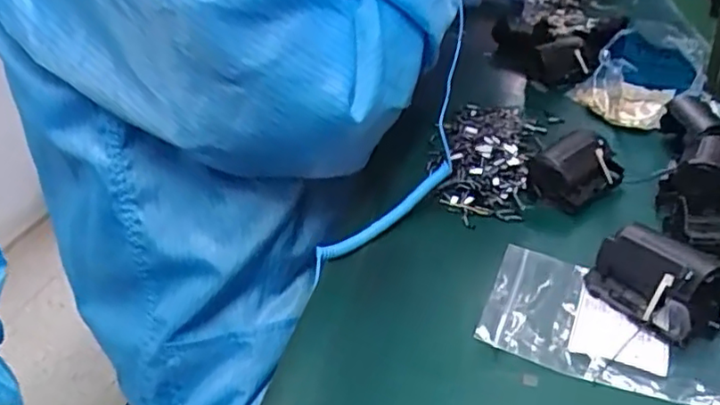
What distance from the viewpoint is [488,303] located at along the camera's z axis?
37.5 cm

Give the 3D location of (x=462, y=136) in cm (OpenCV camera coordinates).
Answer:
(9.8, -6.3, 59.5)

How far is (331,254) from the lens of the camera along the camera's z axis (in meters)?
0.44

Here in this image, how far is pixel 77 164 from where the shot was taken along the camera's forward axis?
1.617 feet

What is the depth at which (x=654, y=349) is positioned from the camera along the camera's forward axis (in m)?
0.35

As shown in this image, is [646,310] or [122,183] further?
[122,183]

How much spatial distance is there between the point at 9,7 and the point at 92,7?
0.234 feet

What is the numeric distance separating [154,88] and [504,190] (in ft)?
0.90

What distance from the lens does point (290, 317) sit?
553 mm

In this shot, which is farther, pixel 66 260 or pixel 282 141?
pixel 66 260

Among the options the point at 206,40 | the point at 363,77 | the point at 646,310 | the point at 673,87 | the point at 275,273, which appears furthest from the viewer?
the point at 673,87

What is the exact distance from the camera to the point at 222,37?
1.305 feet

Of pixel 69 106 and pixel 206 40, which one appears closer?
pixel 206 40

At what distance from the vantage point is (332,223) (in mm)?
555

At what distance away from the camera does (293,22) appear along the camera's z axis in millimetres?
405

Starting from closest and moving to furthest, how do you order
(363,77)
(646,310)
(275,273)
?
1. (646,310)
2. (363,77)
3. (275,273)

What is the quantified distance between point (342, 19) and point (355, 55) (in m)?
0.03

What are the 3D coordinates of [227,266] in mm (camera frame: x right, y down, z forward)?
(-107, 51, 507)

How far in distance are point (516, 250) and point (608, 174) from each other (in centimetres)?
12.5

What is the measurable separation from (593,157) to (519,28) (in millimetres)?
503

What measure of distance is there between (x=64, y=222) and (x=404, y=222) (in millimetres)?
300

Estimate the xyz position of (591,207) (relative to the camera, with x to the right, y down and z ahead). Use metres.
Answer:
(0.177, 0.004, 0.482)

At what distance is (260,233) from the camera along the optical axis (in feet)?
1.66
